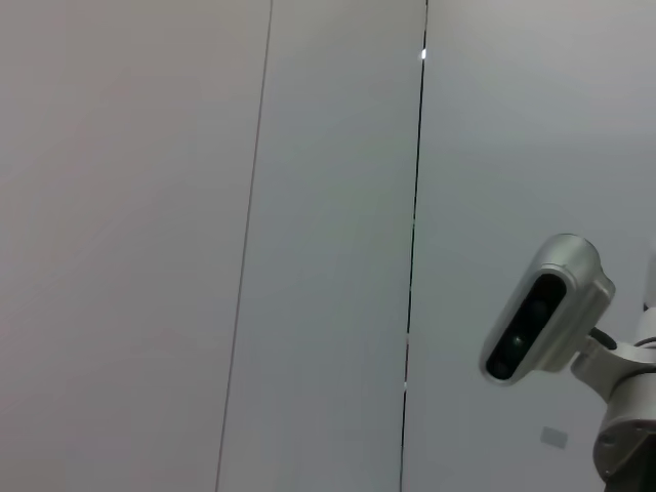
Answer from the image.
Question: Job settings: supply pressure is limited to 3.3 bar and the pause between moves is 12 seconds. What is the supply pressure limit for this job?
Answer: 3.3 bar

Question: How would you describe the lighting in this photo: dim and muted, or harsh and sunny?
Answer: The lighting is dim and muted, with a soft grey cast.

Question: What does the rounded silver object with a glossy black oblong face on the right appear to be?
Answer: It appears to be a camera or sensor mounted on a white arm.

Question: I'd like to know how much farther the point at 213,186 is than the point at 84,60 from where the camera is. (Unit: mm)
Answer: 107 mm

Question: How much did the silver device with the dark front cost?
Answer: Can't tell from the photo.

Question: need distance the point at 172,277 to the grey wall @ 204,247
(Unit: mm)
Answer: 45 mm

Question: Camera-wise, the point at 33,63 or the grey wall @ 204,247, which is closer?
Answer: the point at 33,63

